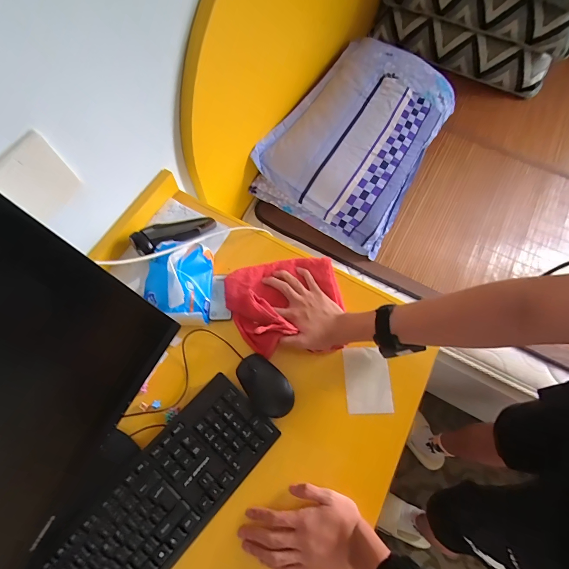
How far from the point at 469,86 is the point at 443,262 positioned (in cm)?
62.1

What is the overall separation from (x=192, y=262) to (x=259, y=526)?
0.402 metres

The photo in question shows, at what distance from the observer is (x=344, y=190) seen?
874mm

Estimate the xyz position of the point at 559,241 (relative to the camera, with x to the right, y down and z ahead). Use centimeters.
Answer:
(82.5, -12.8, 95.1)

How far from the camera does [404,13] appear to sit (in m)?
1.119

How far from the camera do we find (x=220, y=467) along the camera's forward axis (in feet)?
1.487

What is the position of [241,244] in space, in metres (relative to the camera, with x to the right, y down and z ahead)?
(-0.087, -0.081, 0.641)

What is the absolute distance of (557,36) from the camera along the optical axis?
91.4 centimetres

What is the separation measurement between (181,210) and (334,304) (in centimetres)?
35.9

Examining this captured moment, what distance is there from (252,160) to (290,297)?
523 millimetres

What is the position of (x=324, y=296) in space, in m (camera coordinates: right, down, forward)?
(0.068, 0.021, 0.544)

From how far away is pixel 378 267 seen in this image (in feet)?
3.055

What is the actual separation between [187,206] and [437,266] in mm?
818

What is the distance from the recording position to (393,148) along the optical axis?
2.896 feet

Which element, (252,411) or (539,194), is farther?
(539,194)

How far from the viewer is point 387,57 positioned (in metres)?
0.986

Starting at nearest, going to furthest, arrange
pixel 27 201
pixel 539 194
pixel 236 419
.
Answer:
pixel 27 201 < pixel 236 419 < pixel 539 194

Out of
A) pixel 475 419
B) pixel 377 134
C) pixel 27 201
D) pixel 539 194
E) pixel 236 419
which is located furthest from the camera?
pixel 475 419

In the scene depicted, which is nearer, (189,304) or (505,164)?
(189,304)

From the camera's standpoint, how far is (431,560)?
1.030 meters

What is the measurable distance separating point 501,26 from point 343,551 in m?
1.384

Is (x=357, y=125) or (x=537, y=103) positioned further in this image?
(x=537, y=103)

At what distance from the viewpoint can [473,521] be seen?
568 millimetres
